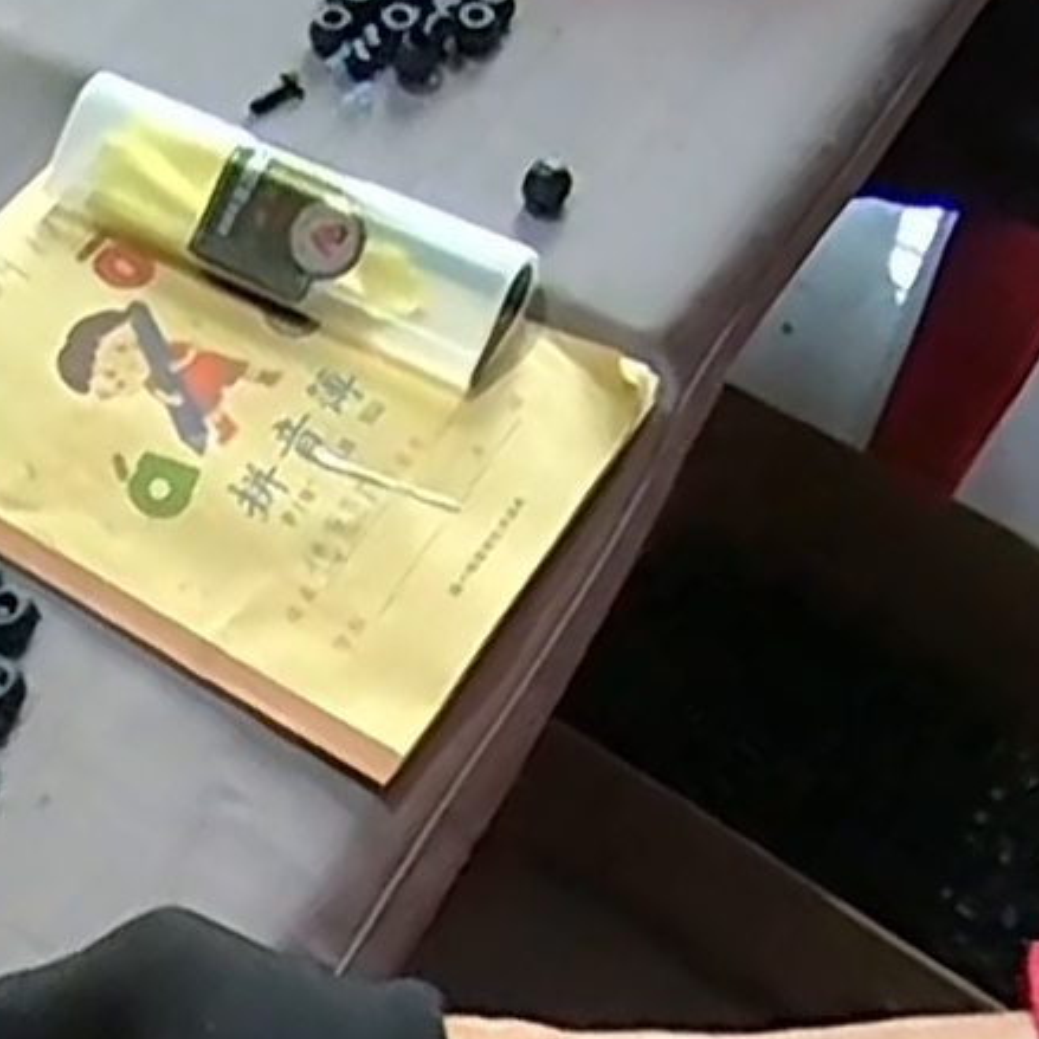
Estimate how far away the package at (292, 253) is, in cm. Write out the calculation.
Edges: (63, 124), (514, 328)
Physical span ≈ 15.1 cm
Span in the image = √((514 - 63)² + (328 - 124)²) = 495 px
Focal length ≈ 1610 px
Distance = focal length · physical span / span in the image = 1610 · 15.1 / 495 = 49.1 cm
